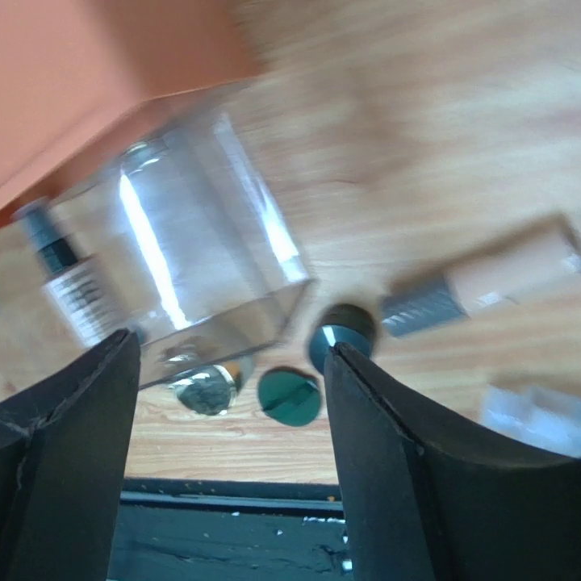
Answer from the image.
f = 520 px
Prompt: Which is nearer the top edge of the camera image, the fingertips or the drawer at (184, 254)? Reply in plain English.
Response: The drawer at (184, 254) is nearer the top of the camera image than the fingertips.

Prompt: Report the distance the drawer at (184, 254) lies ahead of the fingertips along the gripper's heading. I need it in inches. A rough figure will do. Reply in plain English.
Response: Counting only the direction the gripper points, the drawer at (184, 254) is ahead of the jaw tips by 8 inches.

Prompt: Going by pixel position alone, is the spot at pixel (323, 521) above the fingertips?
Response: No.

